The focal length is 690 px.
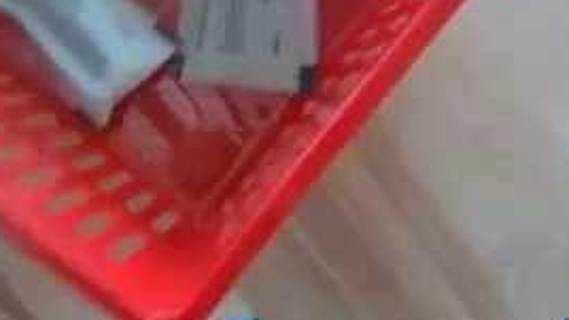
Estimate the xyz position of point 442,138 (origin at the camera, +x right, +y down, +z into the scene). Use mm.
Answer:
(40, -5, 171)

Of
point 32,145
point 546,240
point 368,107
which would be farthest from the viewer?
point 546,240

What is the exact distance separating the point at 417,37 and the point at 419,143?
6.1cm

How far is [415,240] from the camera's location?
17.1 cm

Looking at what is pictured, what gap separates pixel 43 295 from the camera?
17.6 cm

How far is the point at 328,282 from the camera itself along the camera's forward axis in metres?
0.172

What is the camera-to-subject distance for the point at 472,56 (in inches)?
6.73

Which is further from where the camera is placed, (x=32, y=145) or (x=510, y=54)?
(x=510, y=54)

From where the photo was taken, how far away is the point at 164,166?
6.80 inches

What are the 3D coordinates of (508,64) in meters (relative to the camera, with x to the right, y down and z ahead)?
(0.056, -0.024, 0.170)

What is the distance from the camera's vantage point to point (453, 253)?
0.170m

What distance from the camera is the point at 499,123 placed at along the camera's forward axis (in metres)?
0.170

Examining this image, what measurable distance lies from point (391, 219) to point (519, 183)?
1.32 inches

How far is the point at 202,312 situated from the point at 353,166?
0.069 meters

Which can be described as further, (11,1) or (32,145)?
(11,1)

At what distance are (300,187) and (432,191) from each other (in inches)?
2.56

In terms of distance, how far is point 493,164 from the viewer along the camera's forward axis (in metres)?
0.170

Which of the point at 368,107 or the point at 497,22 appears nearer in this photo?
the point at 368,107

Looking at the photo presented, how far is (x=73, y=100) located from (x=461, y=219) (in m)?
0.099

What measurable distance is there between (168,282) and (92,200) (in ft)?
0.088

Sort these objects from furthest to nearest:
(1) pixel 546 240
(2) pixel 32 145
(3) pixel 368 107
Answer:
(1) pixel 546 240
(2) pixel 32 145
(3) pixel 368 107

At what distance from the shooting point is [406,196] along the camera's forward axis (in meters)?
0.171

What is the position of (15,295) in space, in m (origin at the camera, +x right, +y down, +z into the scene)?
(-0.066, 0.034, 0.176)
